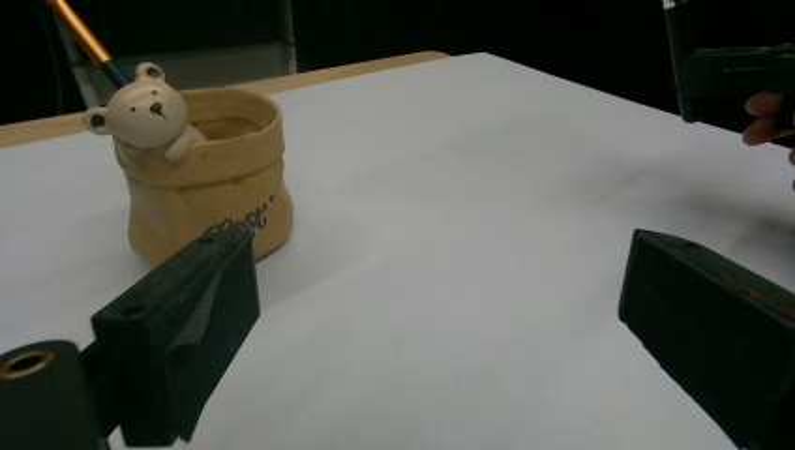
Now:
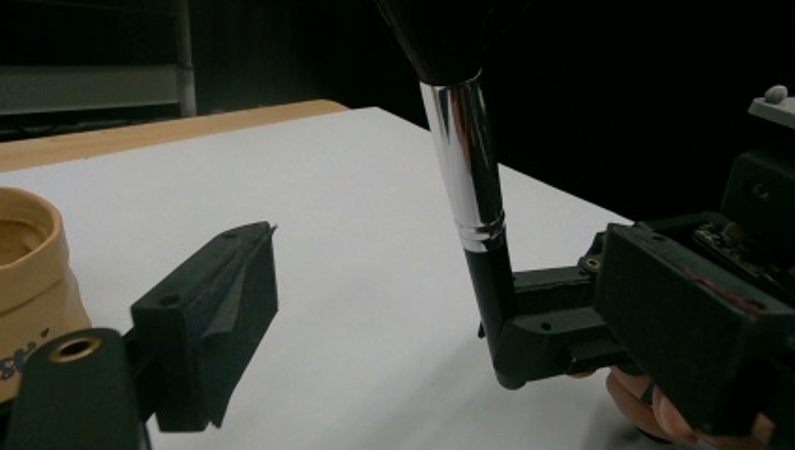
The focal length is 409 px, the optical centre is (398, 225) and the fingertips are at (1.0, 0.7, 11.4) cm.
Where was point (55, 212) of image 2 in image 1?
[276, 105]
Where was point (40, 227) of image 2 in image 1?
[259, 120]
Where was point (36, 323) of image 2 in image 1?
[266, 189]
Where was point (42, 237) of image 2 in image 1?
[259, 127]
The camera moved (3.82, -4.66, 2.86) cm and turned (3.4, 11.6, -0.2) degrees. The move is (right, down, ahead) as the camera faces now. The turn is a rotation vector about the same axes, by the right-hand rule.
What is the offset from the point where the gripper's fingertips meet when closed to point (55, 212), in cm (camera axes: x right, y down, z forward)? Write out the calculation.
Match in image 1: (276, 105)
Lens distortion: small
Without the rotation = (276, 105) rotated by (-3.4, -11.6, 0.2) degrees = (182, 121)
Parallax in x = 182 - 55 = 127 px
Pixels from centre = 182 - 398 = -216 px
Depth = (focal length × move right - pixels from centre × move ahead) / parallax = (409 × 3.82 - (-216) × 2.86) / 127 = (1562.38 - (-617.76)) / 127 = 2180.14 / 127 = 17.2 cm
Right of the camera ≈ -14.6 cm
Down from the camera ≈ -0.5 cm
Offset = (right, down, depth) - fingertips = (-14.6, -0.5, 17.2) - (1.0, 0.7, 11.4) = (-15.6, -1.2, 5.8) cm
Would closing now pinch that exact spot? no
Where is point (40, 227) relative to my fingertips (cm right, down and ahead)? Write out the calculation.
Match in image 1: (259, 120)
Lens distortion: small
Without the rotation = (259, 120) rotated by (-3.4, -11.6, 0.2) degrees = (162, 136)
Parallax in x = 162 - 40 = 122 px
Pixels from centre = 162 - 398 = -236 px
Depth = (focal length × move right - pixels from centre × move ahead) / parallax = (409 × 3.82 - (-236) × 2.86) / 122 = (1562.38 - (-674.96)) / 122 = 2237.34 / 122 = 18.3 cm
Right of the camera ≈ -16.2 cm
Down from the camera ≈ 0.1 cm
Offset = (right, down, depth) - fingertips = (-16.2, 0.1, 18.3) - (1.0, 0.7, 11.4) = (-17.2, -0.6, 6.9) cm
Would closing now pinch that exact spot? no
